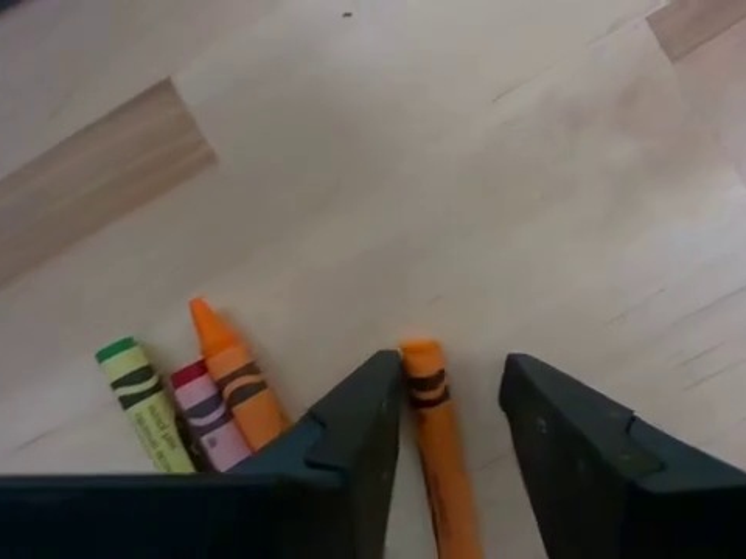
1. Of the two upright gridlines in a rule-of-thirds overlay, which one, right or left, is closer to the yellow-green crayon located at x=122, y=359? Return JSON.
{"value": "left"}
2. Moving a pointer rightward across the image, is the yellow-green crayon located at x=122, y=359 reached after the orange crayon located at x=446, y=479? Return JSON.
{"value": "no"}
3. If this photo were flipped upside down, would the orange crayon located at x=446, y=479 appear above the yellow-green crayon located at x=122, y=359? Return JSON.
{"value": "yes"}
